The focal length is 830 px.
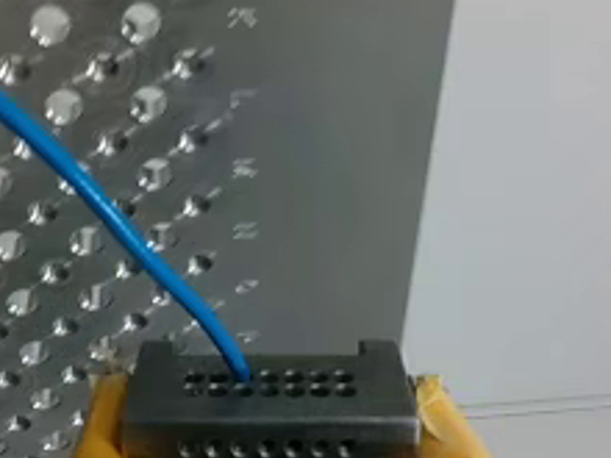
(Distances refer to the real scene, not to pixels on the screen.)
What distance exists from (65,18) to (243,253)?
7.9 cm

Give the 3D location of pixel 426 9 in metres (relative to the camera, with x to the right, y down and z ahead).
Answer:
(0.028, -0.050, 0.200)

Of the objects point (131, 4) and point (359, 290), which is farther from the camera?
point (359, 290)

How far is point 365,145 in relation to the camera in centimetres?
21.8

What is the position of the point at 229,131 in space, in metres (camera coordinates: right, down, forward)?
(-0.019, -0.024, 0.209)

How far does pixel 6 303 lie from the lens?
229 mm

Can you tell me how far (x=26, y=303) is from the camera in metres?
0.230

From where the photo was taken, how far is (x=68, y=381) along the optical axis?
24.9 centimetres

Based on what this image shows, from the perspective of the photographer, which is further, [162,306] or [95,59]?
[162,306]

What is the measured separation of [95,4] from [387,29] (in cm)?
6.7

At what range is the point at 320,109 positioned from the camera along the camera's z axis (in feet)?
0.688

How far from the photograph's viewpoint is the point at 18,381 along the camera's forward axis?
0.246 metres

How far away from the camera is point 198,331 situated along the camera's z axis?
246 millimetres

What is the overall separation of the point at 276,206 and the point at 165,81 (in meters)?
0.046

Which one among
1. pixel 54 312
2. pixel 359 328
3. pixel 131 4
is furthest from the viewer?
pixel 359 328

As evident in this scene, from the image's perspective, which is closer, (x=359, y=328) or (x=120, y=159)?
(x=120, y=159)

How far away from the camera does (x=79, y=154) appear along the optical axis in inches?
8.10

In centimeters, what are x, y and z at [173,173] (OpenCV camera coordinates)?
(-3.4, -1.4, 21.3)

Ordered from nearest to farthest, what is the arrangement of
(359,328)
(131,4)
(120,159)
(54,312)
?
(131,4) < (120,159) < (54,312) < (359,328)

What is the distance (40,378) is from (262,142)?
0.336 ft

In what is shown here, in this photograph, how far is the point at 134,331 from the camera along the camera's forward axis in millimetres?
242

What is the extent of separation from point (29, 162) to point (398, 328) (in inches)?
4.72

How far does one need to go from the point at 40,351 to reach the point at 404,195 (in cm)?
11.4
